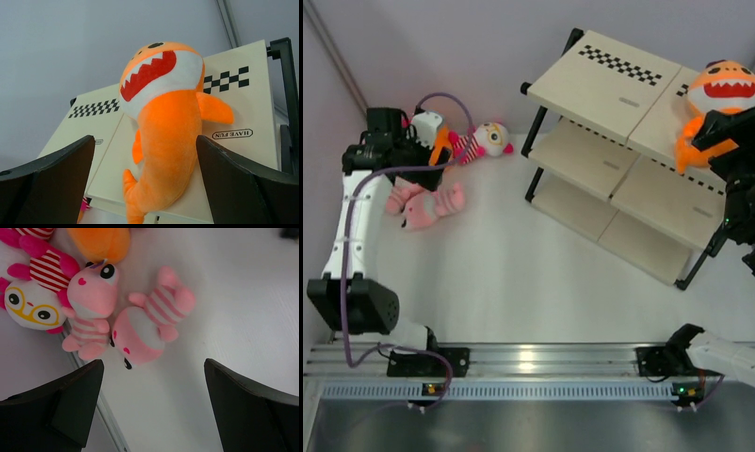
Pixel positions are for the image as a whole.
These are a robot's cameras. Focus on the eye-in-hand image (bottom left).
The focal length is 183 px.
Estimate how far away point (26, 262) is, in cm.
35.7
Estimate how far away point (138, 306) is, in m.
0.35
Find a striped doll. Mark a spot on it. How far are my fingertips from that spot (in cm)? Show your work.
Where the fingertips would meet: pixel (153, 363), depth ≈ 14.9 cm
Striped doll: pixel (32, 302), depth ≈ 35.6 cm
Ahead = object depth − fingertip depth = 35.6 − 14.9 = 20.7 cm
Right of the fingertips ≈ -23.5 cm
Down from the fingertips ≈ -9.3 cm
Distance = √(ahead² + right² + down²) = √(20.7² + (-23.5)² + (-9.3)²) = 32.7 cm
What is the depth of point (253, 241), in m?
0.32
